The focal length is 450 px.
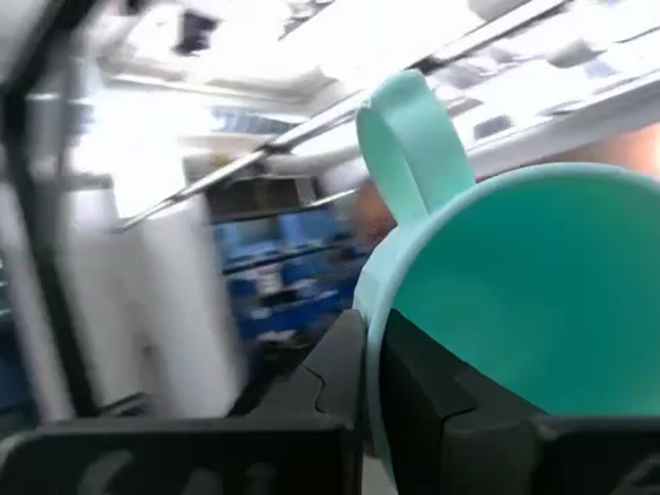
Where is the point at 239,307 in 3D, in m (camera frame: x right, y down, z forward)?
(-0.658, 0.437, 3.241)

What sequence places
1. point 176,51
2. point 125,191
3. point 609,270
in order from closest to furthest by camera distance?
point 609,270, point 176,51, point 125,191

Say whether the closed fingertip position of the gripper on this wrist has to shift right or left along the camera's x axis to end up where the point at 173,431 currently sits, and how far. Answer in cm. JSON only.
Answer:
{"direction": "left", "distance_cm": 2.1}

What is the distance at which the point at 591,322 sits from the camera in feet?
0.40

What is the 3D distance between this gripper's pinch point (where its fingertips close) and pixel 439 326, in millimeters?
41

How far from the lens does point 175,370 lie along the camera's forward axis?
3122mm

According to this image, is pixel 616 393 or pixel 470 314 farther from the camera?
pixel 470 314

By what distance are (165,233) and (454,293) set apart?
328.1 centimetres

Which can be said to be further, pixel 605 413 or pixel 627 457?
pixel 605 413

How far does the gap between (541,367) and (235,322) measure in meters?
3.19

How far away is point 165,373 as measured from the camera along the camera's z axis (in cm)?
314.3

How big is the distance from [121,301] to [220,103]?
5.064ft

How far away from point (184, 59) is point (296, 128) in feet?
3.01

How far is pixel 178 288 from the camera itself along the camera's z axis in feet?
10.30

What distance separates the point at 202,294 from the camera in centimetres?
308.6

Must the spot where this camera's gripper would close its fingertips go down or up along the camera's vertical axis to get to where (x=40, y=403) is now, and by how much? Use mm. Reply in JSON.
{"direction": "down", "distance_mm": 992}

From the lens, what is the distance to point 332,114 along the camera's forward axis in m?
3.10

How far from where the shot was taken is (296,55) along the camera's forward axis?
260.1 centimetres

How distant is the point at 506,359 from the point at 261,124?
3236 mm

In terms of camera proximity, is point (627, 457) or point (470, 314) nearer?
point (627, 457)

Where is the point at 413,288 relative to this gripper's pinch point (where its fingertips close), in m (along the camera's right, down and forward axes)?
(0.016, -0.008, 0.028)

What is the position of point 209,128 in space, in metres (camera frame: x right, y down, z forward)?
(-0.836, -0.825, 3.086)

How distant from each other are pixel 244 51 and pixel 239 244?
147.2 centimetres

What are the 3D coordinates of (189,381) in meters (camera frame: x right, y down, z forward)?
(-0.987, 0.939, 3.088)

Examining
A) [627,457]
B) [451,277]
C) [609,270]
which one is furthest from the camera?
[451,277]

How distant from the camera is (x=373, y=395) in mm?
87

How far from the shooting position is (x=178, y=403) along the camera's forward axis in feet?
10.19
